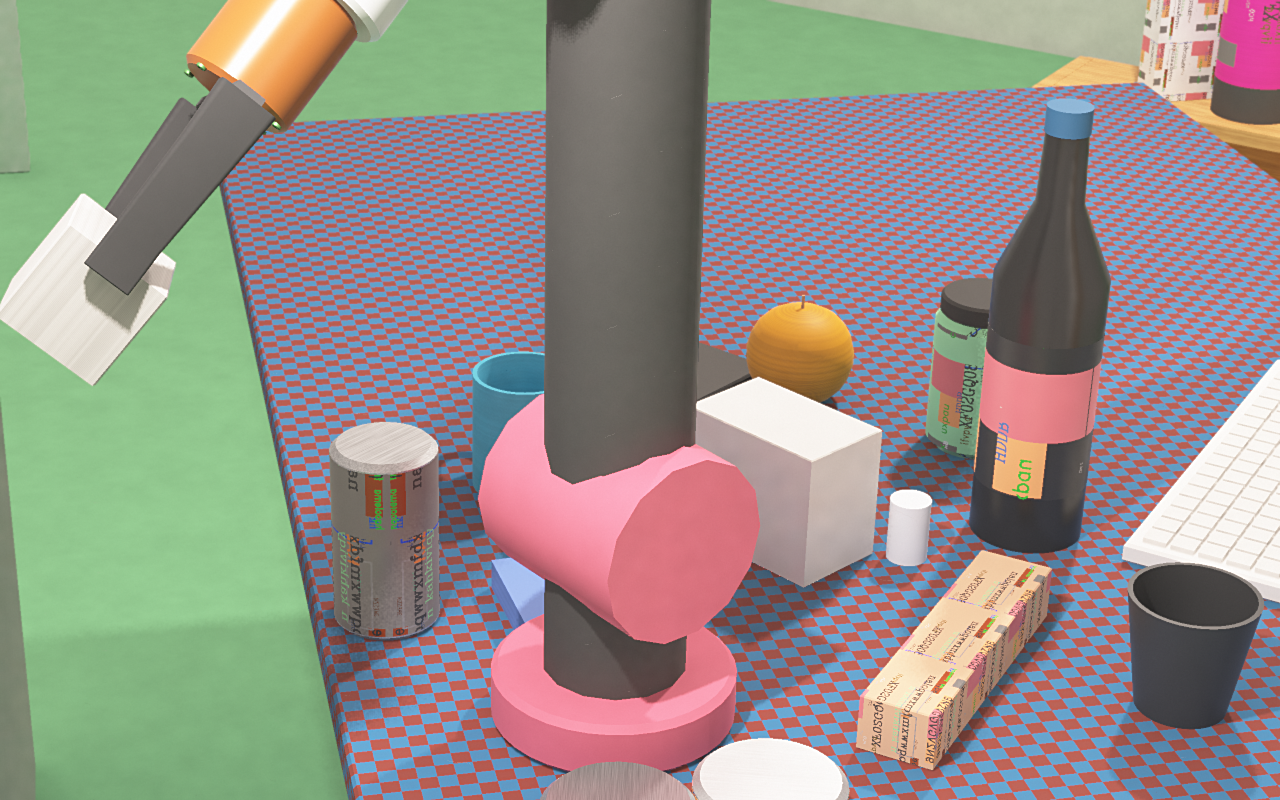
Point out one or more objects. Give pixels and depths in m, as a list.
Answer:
- box (953, 660): 1.401 m
- cup (1186, 656): 1.377 m

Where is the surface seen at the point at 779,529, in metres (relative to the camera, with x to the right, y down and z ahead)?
(0.090, 0.084, 1.546)

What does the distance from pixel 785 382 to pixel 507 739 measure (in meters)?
0.481

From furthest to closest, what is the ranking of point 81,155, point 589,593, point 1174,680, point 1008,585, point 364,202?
point 81,155 → point 364,202 → point 1008,585 → point 1174,680 → point 589,593

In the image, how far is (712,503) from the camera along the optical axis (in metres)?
1.308

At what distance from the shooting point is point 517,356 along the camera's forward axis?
1.664 m

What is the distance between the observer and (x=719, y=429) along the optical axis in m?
1.560

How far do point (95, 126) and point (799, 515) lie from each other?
3283mm

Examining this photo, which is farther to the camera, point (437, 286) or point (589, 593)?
point (437, 286)

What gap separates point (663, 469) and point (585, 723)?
0.158 meters

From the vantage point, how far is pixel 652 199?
1226mm

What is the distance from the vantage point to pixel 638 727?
1.331 meters

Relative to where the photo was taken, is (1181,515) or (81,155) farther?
(81,155)

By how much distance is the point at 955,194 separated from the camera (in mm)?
2225

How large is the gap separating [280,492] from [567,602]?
75.78 inches

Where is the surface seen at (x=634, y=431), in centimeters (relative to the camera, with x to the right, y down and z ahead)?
(-0.3, 1.7, 128.2)

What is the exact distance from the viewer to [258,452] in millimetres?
3318

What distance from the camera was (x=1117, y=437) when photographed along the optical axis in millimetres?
1762
